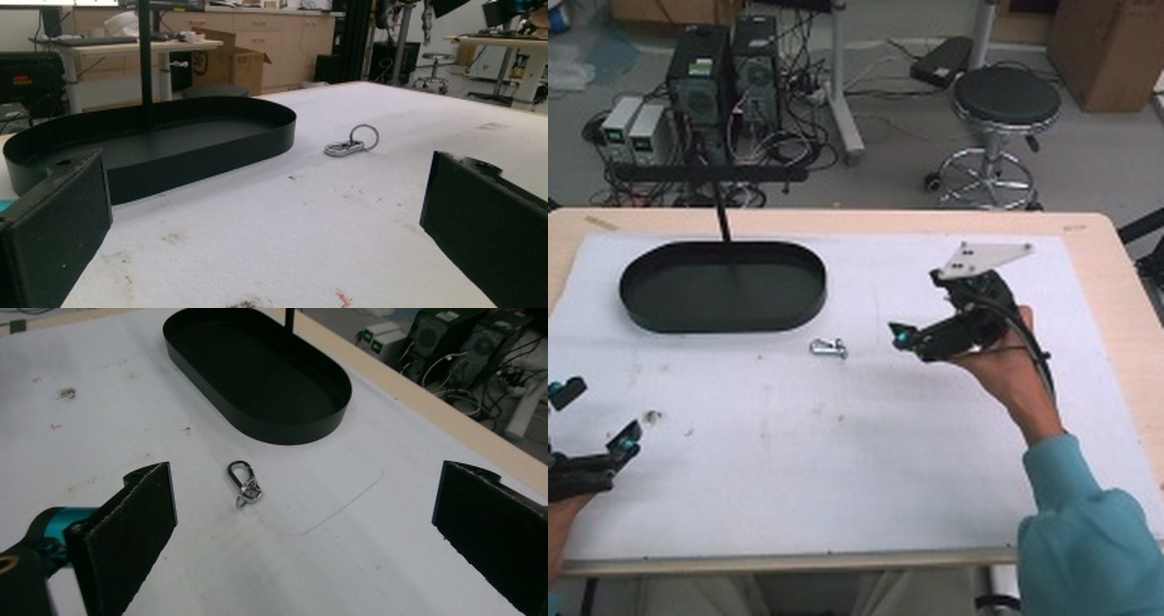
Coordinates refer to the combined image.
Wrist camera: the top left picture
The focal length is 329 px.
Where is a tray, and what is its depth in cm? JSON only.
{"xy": [162, 165], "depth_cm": 25.8}
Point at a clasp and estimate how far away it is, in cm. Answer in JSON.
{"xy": [352, 144], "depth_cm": 36.9}
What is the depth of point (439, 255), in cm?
20.3
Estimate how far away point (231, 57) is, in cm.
227.0
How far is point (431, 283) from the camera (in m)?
0.182
